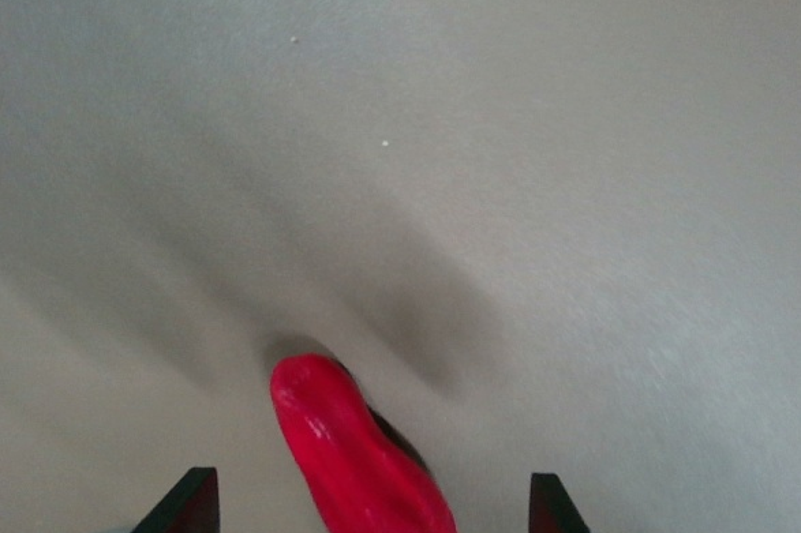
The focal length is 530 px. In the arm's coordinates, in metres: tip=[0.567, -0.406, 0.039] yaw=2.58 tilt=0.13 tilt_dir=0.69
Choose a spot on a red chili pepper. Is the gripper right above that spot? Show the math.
Red chili pepper: pixel (384, 511)
Going straight down, the gripper lands at: (379, 474)
Offset right in the picture ≈ 0.002 m
Offset up in the picture ≈ -0.011 m
Picture right, in the arm's axes = (cos(yaw), sin(yaw)) = (cos(2.58), sin(2.58)) = (-0.846, 0.533)
Picture up, in the arm's axes = (-sin(yaw), cos(yaw)) = (-0.533, -0.846)
Move = offset right × picture right + offset up × picture up = 0.002 × (-0.846, 0.533) + (-0.011) × (-0.533, -0.846) = (0.004, 0.010) m
New position = tip + move = (0.567, -0.406) + (0.004, 0.010) = (0.571, -0.396) m
Length of the move = √(0.004² + 0.010²) = 0.011 m
Lined up (within 0.02 m)? 0.011 < 0.02, so yes
